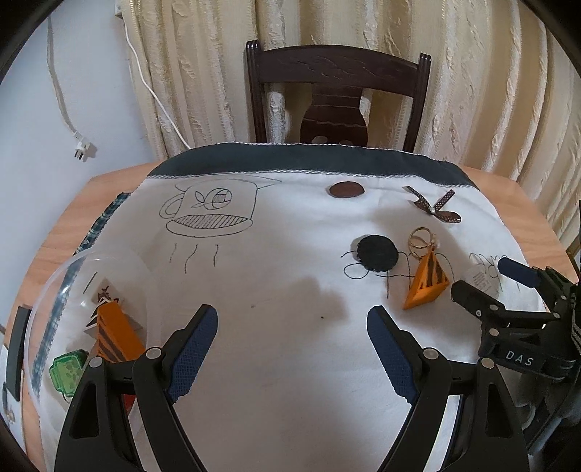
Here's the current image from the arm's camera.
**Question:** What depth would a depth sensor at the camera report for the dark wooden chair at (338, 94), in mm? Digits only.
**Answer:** 393

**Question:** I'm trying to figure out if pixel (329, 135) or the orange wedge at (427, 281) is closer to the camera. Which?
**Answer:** orange wedge at (427, 281)

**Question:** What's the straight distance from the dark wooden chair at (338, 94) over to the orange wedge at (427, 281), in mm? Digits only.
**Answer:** 428

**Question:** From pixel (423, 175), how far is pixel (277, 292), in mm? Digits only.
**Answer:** 295

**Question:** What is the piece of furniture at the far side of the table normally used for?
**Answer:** Sitting on.

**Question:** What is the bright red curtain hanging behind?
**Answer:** The curtains are cream, not red; they hang behind the chair.

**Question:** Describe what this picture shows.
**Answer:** Black robot grippers reach over a table covered with a printed white cloth, with a few small objects on it, a clear container on the left, and a chair and curtains behind.

